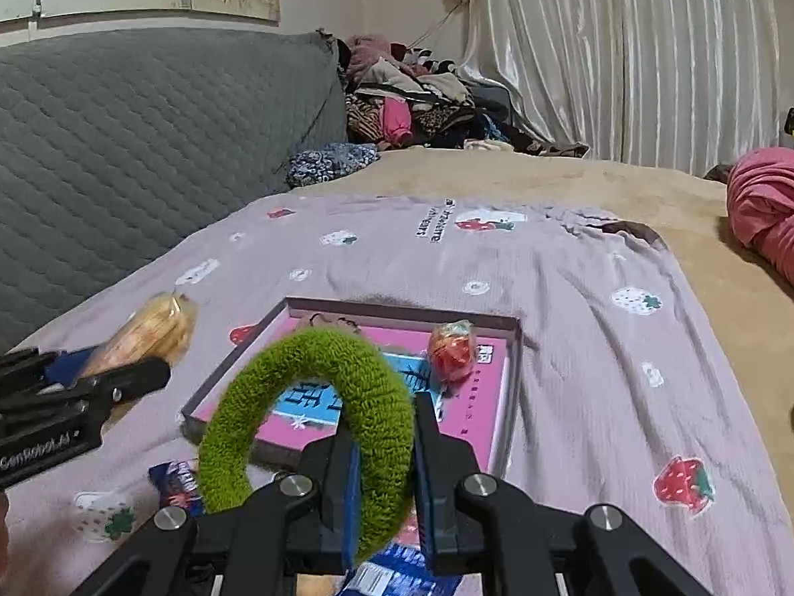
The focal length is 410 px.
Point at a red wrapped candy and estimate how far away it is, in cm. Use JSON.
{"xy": [451, 351], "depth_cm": 38.6}
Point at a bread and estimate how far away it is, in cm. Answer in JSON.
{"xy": [153, 334], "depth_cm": 19.6}
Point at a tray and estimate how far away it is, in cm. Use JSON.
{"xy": [508, 421], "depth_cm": 34.6}
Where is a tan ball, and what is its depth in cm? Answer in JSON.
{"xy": [314, 592], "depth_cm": 20.2}
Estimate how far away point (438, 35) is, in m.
2.27
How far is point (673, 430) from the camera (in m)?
0.30
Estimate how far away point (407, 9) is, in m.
2.23
